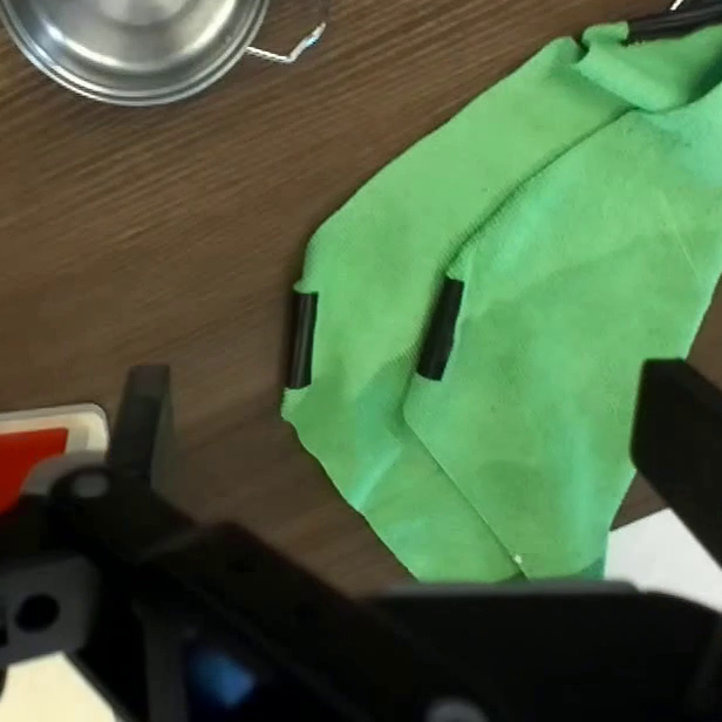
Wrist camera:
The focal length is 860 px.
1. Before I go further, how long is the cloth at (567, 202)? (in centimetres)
approx. 27.5 cm
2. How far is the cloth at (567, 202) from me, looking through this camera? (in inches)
approx. 15.1 in
